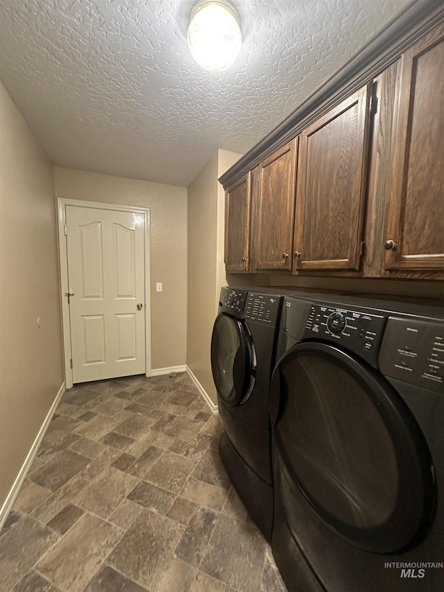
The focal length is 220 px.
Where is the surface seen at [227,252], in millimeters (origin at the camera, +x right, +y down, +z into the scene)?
(53, -387, 2023)

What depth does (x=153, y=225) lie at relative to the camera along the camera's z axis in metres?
2.81

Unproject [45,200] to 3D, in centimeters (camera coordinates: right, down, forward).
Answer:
(-165, -89, 210)

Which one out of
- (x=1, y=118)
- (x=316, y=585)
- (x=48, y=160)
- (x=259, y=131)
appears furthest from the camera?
(x=48, y=160)

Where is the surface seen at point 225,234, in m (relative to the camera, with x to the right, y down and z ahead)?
(0.03, -0.56, 2.05)

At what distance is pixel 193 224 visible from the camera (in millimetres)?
2709

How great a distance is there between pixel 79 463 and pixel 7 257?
1.48 m

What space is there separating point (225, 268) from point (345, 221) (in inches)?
48.4

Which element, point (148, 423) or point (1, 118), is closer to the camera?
point (1, 118)

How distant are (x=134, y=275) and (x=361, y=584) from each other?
9.32 ft

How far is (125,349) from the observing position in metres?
2.87

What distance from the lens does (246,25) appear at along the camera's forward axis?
1004 millimetres

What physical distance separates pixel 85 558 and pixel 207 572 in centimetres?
58

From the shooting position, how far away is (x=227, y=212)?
2.01 metres

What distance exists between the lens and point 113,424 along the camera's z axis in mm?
2027

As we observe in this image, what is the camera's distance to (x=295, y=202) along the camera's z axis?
1287mm

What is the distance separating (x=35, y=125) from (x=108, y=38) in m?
1.10

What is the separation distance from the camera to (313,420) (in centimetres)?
83

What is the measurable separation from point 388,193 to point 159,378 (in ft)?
9.62

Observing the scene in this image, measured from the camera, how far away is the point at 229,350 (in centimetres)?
144

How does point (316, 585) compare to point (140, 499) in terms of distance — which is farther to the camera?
point (140, 499)

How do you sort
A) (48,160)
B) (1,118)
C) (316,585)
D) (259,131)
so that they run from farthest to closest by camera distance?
1. (48,160)
2. (259,131)
3. (1,118)
4. (316,585)

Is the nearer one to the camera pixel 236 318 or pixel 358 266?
pixel 358 266
